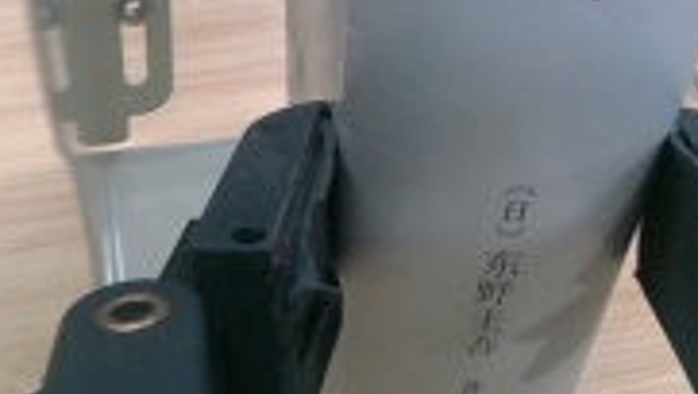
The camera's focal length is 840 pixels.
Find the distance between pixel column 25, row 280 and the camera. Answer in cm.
Somewhere near 22.5 cm.
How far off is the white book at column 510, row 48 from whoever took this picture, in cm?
Estimated at 7.4 cm.
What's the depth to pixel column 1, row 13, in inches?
It's 12.2 in away.
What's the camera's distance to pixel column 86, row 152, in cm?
I'd say 25.7 cm.
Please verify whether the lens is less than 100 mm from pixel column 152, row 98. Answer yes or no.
No.
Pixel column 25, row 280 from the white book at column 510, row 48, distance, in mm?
Straight line: 183 mm.
